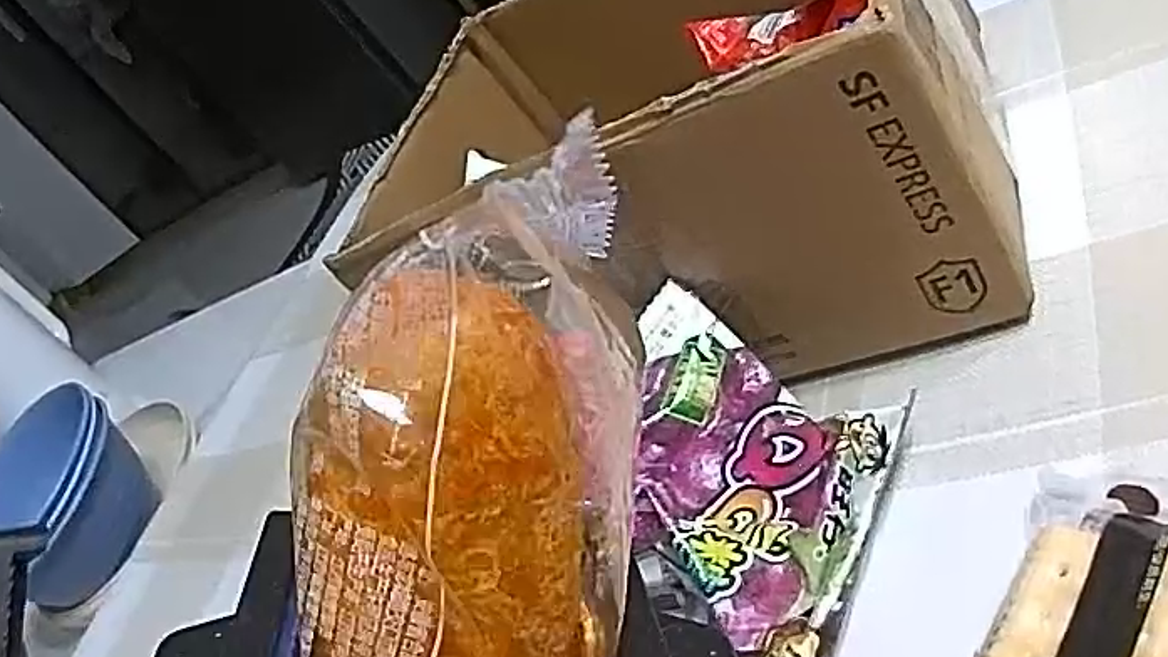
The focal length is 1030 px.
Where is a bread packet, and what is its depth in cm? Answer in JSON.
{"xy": [451, 624], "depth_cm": 8.8}
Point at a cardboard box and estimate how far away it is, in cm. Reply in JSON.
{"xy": [811, 171], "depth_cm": 26.2}
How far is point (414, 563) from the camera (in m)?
0.089
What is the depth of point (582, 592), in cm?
9.1
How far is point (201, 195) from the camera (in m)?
3.349
